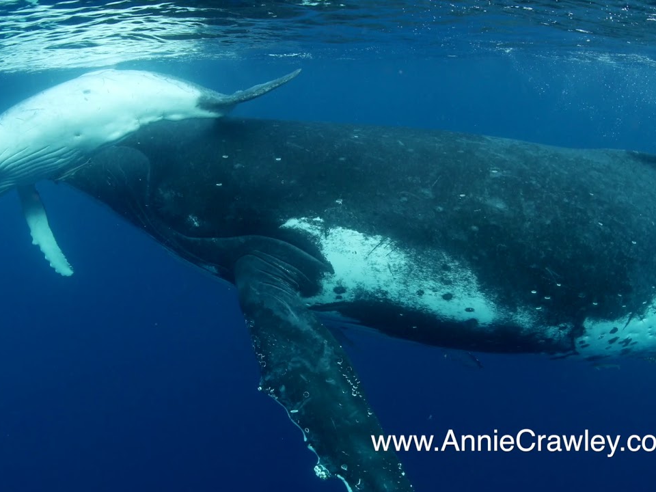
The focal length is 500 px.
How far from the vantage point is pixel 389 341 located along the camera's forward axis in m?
6.70

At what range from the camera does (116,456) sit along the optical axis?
16458mm

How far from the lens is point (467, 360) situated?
8.05 m

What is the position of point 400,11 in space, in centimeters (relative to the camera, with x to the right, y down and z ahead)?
(257, -844, 1808)

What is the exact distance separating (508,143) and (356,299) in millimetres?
2774

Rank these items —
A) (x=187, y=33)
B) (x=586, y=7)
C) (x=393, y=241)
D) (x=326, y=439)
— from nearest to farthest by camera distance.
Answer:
(x=326, y=439) < (x=393, y=241) < (x=586, y=7) < (x=187, y=33)

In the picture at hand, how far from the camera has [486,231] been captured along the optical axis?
538 centimetres

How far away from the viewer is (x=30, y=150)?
521 centimetres

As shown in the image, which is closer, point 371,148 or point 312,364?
point 312,364

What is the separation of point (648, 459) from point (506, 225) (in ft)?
48.5

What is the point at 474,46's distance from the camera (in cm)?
2786

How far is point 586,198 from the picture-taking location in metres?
5.78

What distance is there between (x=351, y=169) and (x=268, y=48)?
22820 millimetres

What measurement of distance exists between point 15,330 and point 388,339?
25.1m

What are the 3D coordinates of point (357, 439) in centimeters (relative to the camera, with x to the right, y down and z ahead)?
(24, 158, 408)

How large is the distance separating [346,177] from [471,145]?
5.34ft

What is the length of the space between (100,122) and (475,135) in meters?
4.49

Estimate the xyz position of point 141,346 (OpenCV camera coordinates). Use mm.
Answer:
(-7994, 4313, 20823)

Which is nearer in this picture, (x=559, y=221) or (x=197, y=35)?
(x=559, y=221)

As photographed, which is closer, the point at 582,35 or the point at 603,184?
the point at 603,184

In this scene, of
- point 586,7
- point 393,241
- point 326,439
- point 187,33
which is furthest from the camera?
point 187,33

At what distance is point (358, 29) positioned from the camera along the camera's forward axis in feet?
70.8

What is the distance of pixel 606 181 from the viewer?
6.09m
